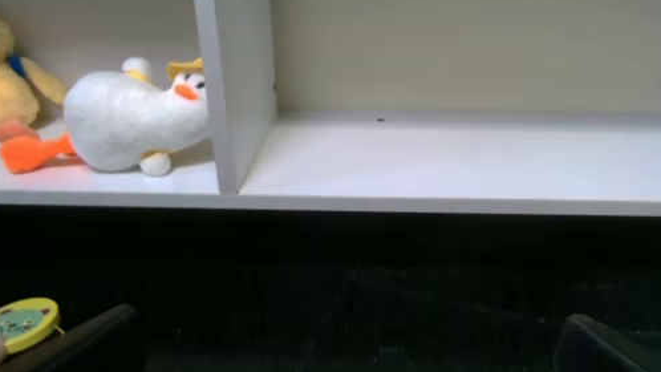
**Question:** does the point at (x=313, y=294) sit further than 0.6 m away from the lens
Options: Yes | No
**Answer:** No

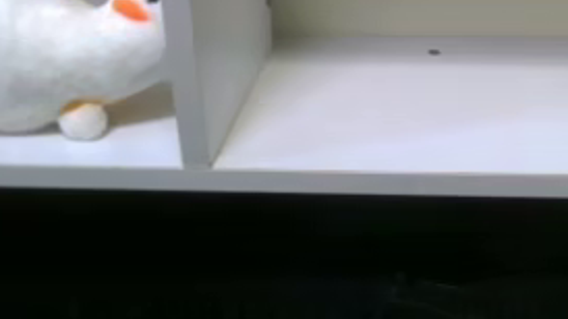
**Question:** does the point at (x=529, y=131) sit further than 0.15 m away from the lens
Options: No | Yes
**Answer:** Yes

